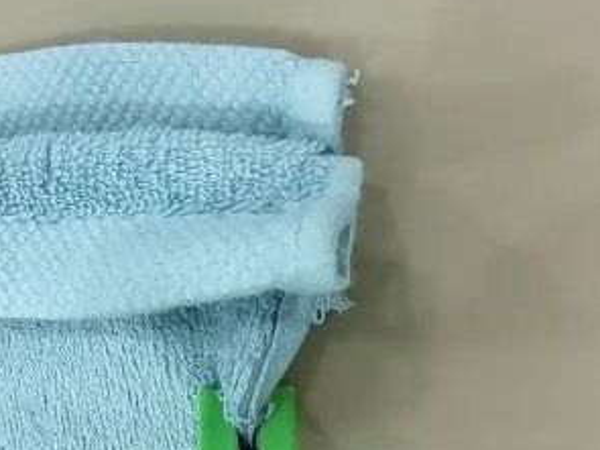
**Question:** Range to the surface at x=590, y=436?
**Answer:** 14.4 cm

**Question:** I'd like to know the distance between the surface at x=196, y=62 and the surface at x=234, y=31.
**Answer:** 1.1 cm

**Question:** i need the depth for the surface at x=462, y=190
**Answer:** 13.5 cm

